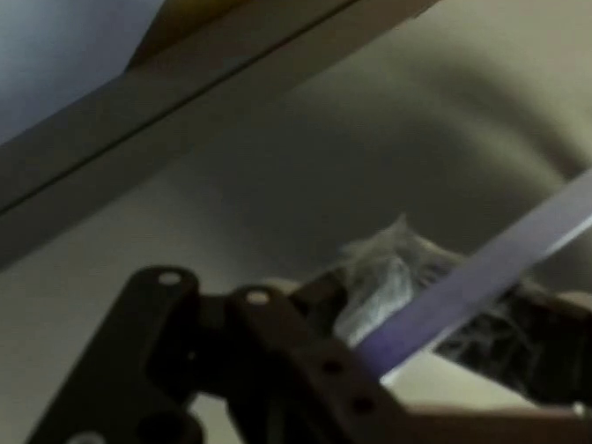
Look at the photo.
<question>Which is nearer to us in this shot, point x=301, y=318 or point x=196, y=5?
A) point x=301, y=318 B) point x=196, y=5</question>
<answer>A</answer>
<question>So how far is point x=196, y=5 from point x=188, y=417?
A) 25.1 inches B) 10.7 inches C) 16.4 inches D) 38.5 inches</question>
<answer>B</answer>
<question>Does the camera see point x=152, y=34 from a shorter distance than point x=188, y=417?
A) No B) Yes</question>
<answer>A</answer>
